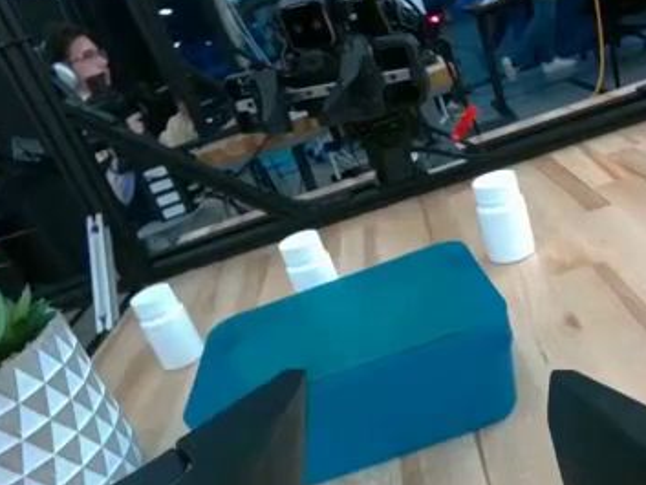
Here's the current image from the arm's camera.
the bottle seen at (165, 323) broader than 2 centimeters
Return JSON.
=> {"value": true}
longest dimension the bottle seen at (165, 323)
(in cm) Return JSON.
=> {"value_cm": 7.5}
